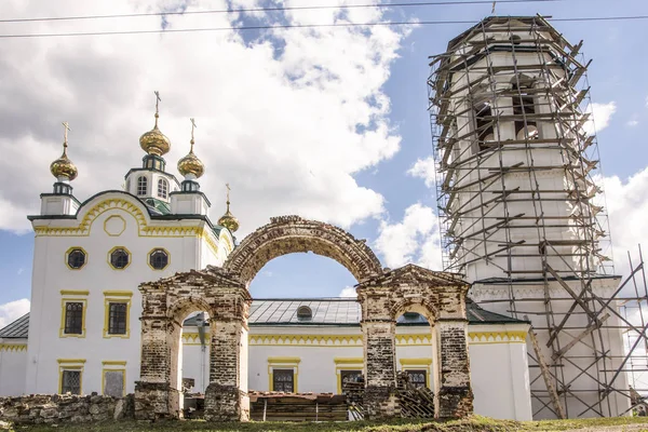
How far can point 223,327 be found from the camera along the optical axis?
640 inches

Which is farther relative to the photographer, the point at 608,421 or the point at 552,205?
the point at 552,205

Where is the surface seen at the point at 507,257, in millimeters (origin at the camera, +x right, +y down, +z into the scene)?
(6597, 1498, 23688)

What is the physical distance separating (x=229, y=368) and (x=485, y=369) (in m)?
9.10

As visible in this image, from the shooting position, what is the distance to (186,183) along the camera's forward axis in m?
26.5

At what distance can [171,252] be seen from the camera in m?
25.3

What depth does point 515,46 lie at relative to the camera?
25.9m

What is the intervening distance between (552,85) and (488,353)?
1078 centimetres

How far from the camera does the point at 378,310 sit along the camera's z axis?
1620 cm

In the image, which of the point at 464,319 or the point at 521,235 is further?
the point at 521,235

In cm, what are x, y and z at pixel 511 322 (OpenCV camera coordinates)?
(600, 341, 2106)

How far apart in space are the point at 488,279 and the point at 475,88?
754cm

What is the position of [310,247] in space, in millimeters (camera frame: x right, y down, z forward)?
(-362, 854, 17609)

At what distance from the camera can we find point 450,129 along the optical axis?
27.9m

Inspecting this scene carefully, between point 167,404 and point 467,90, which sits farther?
point 467,90

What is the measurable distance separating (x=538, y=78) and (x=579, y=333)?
9683 millimetres

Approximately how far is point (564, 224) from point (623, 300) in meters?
3.33

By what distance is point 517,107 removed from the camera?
84.0ft

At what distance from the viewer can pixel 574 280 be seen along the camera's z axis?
23031 mm

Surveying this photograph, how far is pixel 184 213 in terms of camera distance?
26.0 meters

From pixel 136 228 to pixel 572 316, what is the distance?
16.4 m
